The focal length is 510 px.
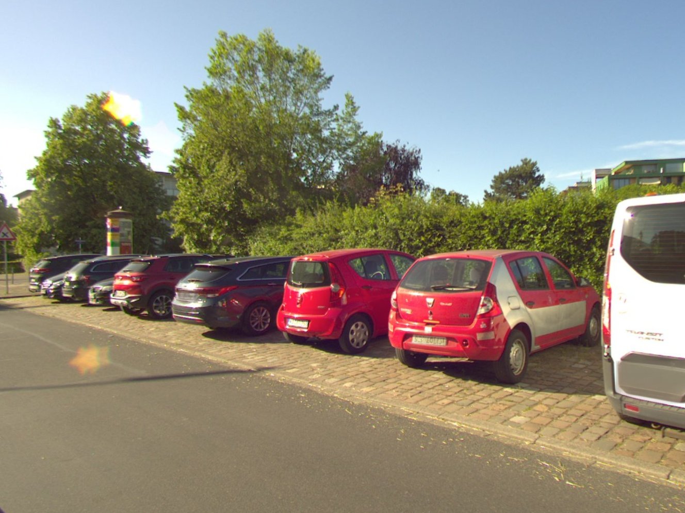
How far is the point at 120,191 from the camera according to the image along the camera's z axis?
52.2 meters

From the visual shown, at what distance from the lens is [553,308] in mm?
6386

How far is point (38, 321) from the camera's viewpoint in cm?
1425

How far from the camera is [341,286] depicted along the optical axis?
7.74 meters

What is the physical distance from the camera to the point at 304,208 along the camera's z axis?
20.1 metres

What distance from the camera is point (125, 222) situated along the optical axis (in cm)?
3307

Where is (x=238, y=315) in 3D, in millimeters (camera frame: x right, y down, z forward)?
(-1856, 1045, 9536)

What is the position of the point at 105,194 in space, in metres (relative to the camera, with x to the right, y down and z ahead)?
(-23.03, -5.96, 52.73)

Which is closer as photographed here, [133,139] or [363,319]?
[363,319]

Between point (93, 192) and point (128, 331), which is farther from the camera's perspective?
point (93, 192)

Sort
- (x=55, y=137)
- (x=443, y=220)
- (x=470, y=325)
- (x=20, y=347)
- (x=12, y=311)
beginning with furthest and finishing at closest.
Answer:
(x=55, y=137) → (x=12, y=311) → (x=443, y=220) → (x=20, y=347) → (x=470, y=325)

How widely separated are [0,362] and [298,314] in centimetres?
452

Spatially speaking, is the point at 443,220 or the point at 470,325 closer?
the point at 470,325

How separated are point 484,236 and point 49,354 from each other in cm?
940

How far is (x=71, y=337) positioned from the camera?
11.0m

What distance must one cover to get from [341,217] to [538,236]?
723cm

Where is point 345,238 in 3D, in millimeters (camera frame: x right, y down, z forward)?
(120, -560, 16353)

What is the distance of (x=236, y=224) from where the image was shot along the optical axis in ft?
70.4

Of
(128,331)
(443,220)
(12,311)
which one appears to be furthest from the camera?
(12,311)

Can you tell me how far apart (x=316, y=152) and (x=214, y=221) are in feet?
24.3

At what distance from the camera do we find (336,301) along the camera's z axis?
7.81 metres

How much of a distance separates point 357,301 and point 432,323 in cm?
207

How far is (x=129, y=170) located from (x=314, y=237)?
41.2 metres
